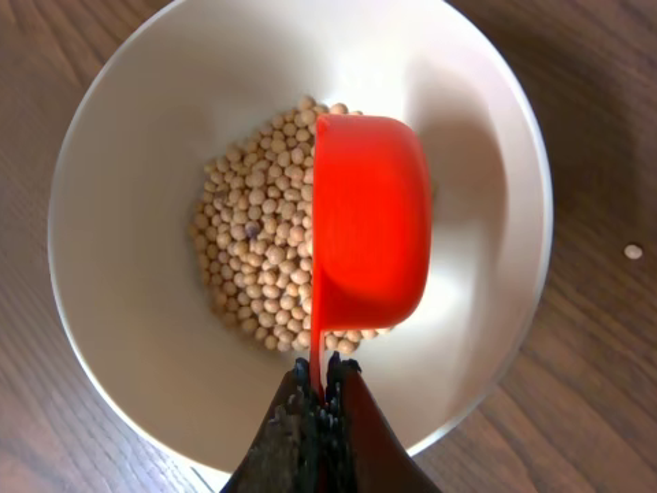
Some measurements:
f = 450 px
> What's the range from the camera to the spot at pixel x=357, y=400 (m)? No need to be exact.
~0.07 metres
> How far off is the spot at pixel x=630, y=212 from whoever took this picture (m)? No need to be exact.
~0.21 metres
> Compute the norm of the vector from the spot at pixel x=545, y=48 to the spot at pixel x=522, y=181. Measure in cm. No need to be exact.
~14 centimetres
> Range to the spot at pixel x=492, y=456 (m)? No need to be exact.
~0.22 metres
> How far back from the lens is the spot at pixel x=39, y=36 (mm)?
~295 millimetres
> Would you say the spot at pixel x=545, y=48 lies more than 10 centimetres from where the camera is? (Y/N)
Y
